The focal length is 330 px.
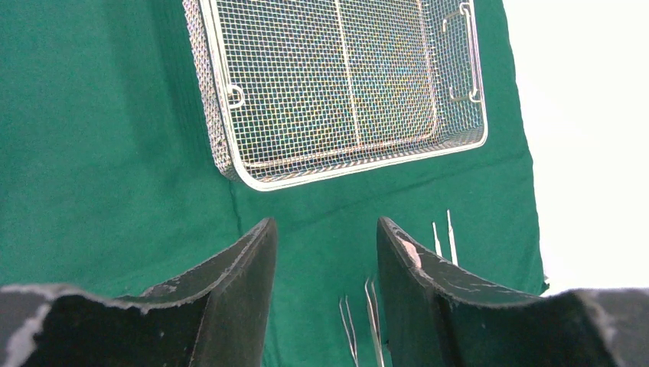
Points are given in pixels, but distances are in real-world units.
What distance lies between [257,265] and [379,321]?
0.34 m

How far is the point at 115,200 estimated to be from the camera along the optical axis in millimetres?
249

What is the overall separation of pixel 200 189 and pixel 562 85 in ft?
2.12

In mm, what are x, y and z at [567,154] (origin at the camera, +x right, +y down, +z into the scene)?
(445, -55, 614)

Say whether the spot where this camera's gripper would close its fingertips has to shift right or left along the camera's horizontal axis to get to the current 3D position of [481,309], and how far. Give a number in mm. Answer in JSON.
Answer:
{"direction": "right", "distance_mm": 24}

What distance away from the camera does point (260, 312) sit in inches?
4.42

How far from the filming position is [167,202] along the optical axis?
0.27 metres

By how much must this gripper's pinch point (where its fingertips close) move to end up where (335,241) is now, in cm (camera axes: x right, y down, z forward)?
(0.8, 4.5, 21.8)

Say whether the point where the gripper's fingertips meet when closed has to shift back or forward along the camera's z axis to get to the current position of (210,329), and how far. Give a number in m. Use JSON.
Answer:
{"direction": "back", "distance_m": 0.083}

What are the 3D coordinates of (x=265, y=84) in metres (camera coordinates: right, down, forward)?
(-0.063, -0.097, 0.322)

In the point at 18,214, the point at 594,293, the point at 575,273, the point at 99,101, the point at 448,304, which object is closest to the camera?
the point at 594,293

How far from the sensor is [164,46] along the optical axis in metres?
0.27

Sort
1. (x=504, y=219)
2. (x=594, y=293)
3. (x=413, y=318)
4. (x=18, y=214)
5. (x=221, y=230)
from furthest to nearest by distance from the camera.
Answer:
(x=504, y=219)
(x=221, y=230)
(x=18, y=214)
(x=413, y=318)
(x=594, y=293)

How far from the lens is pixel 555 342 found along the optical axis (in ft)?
0.12

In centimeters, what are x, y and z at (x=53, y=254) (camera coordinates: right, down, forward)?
(-19.2, 4.9, 22.7)

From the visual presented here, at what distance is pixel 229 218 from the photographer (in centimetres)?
29.9

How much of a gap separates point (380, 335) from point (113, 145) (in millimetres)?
349

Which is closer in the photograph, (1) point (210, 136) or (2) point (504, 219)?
(1) point (210, 136)

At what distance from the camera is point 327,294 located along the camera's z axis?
361 millimetres

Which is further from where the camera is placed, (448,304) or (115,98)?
(115,98)

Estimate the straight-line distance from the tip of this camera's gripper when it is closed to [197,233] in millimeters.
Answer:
176

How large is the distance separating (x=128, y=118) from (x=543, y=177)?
2.321 ft

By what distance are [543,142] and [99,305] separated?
755 millimetres

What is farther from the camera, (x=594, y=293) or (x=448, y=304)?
(x=448, y=304)

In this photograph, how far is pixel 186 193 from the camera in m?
0.28

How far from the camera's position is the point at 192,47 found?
0.27 m

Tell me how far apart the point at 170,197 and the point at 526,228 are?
62.4cm
